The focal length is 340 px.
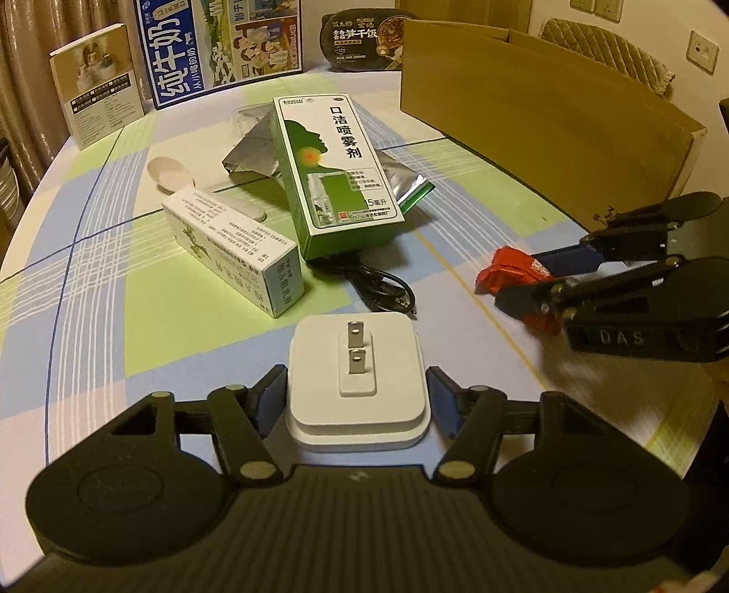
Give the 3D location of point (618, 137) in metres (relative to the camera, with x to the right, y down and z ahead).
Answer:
(0.196, -0.114, 0.181)

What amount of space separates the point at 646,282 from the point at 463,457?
102 mm

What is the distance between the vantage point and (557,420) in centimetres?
7.2

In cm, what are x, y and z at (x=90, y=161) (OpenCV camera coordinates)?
(-38.3, -18.4, 35.0)

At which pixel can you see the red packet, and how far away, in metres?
[503, 272], 0.185 metres

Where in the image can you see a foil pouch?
[250,152]

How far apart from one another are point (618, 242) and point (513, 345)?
90 mm

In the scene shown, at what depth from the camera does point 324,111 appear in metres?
0.20

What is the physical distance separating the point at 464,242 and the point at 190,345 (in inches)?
7.67

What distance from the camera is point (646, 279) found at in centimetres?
9.6

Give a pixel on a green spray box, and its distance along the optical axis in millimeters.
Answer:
(333, 174), 187 millimeters

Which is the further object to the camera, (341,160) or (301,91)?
(301,91)

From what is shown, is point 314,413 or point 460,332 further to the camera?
point 460,332

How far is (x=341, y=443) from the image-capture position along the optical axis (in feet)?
0.40

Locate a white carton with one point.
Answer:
[232, 246]

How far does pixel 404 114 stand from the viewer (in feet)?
1.30

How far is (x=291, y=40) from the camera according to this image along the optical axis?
47.5cm

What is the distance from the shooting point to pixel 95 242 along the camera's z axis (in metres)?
0.24

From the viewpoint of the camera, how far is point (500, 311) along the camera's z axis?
0.641 ft

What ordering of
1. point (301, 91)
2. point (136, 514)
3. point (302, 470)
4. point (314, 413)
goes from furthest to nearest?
point (301, 91), point (314, 413), point (302, 470), point (136, 514)

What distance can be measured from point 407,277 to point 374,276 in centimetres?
2.8

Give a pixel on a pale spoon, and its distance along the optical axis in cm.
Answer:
[169, 170], 28.6 cm

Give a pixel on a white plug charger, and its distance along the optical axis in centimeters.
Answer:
[357, 374], 13.2 centimeters
